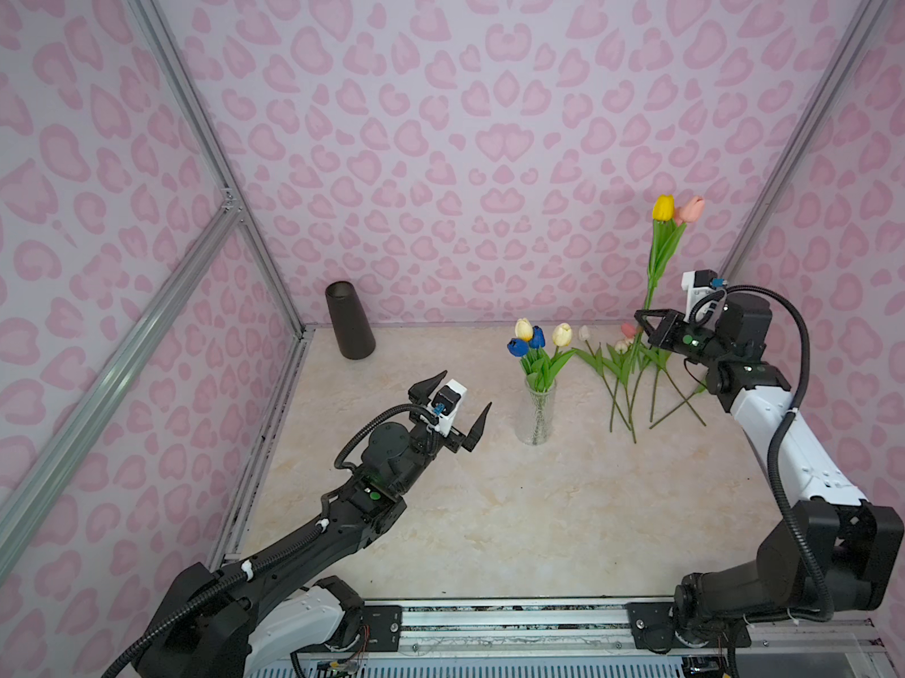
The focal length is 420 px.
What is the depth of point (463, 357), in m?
1.165
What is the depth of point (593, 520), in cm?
87.9
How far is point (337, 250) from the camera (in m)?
1.067
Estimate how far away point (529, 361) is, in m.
0.835
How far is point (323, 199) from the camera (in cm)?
96.6
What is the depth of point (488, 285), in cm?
116.3
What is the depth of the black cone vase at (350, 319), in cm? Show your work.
Opposite edges: (339, 279), (362, 359)
Physical span: about 22.2 cm
Span in pixels = sqrt((362 - 339)^2 + (359 - 279)^2) = 83 px
Distance = focal length * physical span / span in pixels = 420 * 22.2 / 83 = 112.3 cm
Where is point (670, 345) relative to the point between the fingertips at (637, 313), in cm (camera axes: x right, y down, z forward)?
2.8, 6.4, -7.9
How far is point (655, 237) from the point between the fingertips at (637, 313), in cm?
14.0
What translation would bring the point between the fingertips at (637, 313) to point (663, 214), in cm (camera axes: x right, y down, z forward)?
2.3, -16.7, -6.2
